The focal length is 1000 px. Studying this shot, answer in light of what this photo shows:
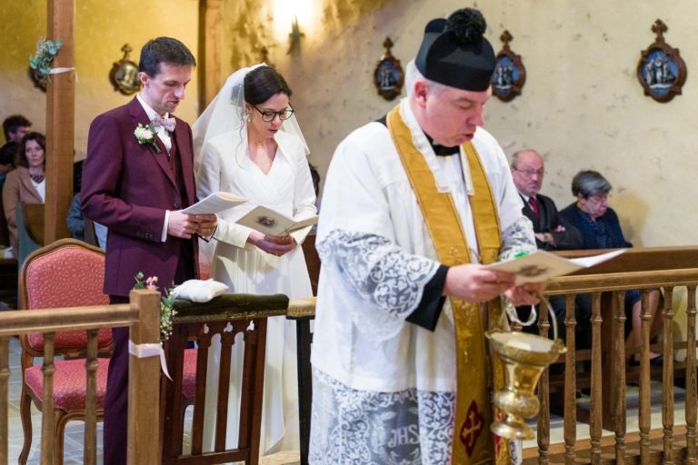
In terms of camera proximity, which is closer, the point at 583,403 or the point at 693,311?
the point at 693,311

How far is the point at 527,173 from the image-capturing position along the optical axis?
6582mm

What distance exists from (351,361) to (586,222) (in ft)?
14.6

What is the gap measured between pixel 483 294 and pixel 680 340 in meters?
4.76

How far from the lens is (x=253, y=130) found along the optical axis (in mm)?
4254

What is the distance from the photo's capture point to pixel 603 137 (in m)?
7.04

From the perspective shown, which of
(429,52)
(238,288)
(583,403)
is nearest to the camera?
(429,52)

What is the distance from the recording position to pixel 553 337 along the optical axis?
541 cm

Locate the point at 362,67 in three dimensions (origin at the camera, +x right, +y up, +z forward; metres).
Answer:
(0.12, 1.49, 9.03)

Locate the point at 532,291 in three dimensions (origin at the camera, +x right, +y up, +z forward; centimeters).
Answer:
(48, -16, 262)

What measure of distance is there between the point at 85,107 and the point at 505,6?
14.7 ft

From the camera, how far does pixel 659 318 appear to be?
259 inches

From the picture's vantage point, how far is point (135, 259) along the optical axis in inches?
148

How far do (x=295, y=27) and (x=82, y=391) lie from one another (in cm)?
634

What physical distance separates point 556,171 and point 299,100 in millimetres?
3309

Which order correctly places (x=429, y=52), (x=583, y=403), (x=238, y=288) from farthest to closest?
1. (x=583, y=403)
2. (x=238, y=288)
3. (x=429, y=52)

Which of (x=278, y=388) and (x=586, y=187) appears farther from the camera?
(x=586, y=187)

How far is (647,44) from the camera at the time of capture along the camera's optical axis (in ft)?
22.1

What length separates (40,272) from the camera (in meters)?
4.48

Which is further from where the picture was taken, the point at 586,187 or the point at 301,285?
the point at 586,187

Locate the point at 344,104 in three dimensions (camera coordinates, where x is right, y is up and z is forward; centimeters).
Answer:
(-4, 118, 924)

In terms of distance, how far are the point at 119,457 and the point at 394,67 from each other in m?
5.57

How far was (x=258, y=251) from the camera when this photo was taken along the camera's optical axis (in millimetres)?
4223
